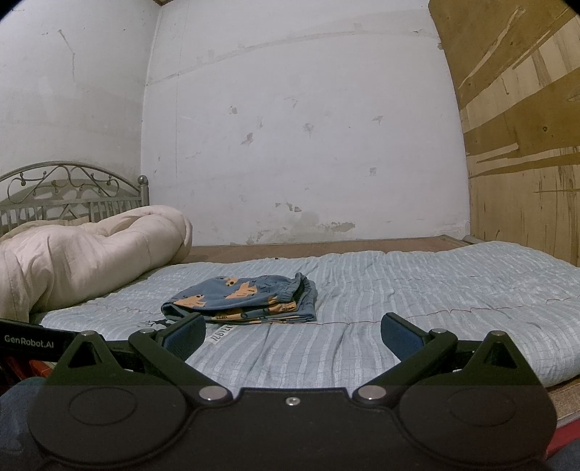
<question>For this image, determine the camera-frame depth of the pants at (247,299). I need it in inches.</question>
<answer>16.3</answer>
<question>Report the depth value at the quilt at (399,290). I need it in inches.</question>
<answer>19.1</answer>
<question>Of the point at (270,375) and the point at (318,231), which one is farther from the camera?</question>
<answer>point at (318,231)</answer>
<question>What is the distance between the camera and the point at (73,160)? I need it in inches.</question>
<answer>49.2</answer>
